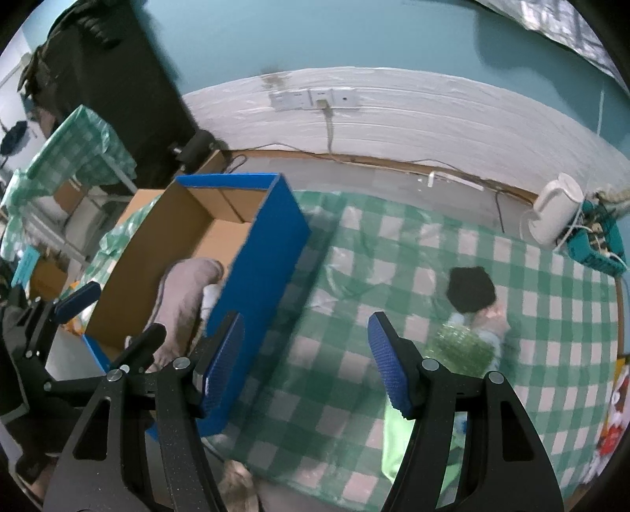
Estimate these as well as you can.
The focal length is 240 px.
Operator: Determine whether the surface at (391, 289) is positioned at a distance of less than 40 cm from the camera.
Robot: yes
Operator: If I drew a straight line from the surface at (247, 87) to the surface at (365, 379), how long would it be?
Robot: about 996 mm
